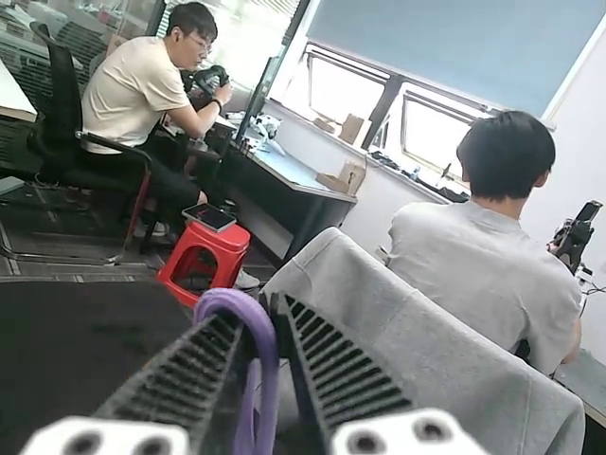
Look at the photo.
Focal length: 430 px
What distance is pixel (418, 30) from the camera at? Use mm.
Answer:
2300
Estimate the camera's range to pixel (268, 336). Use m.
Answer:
0.105
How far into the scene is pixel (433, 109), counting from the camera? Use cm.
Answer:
221.3
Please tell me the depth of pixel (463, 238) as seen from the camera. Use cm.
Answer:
85.3
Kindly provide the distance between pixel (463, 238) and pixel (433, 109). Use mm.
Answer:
1538
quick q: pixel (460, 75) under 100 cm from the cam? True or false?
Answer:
False.
